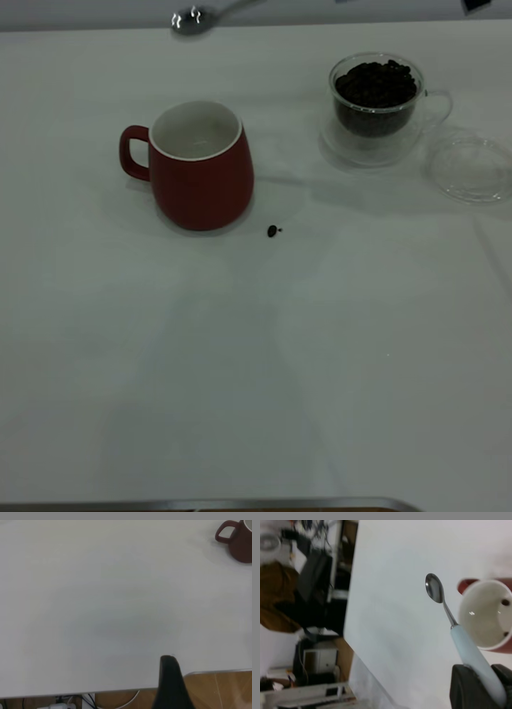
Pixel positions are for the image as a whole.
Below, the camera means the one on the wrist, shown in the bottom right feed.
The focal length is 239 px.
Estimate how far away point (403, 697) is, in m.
0.56
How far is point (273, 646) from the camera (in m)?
2.97
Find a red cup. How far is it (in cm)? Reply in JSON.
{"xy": [486, 614], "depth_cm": 30.2}
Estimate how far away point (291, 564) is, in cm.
227.9
